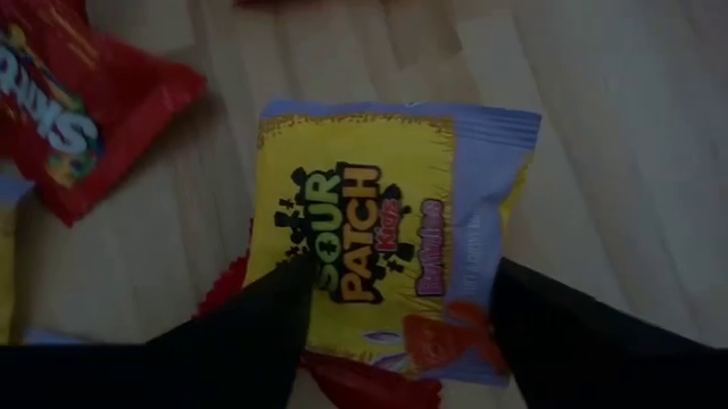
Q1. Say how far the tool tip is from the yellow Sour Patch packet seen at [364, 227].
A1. 0.023 m

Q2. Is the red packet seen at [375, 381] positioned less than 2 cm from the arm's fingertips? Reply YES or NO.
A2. NO

